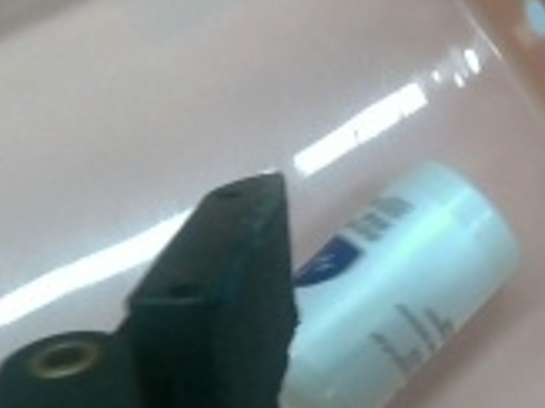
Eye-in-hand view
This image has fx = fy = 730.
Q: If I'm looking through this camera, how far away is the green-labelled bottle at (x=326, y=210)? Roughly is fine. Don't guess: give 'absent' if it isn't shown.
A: absent
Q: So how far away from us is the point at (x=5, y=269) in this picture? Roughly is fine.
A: 17 cm
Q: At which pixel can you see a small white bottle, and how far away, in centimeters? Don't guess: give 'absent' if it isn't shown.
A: (x=392, y=292), 14 cm
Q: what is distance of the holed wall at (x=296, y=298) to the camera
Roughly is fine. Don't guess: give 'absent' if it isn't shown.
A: absent
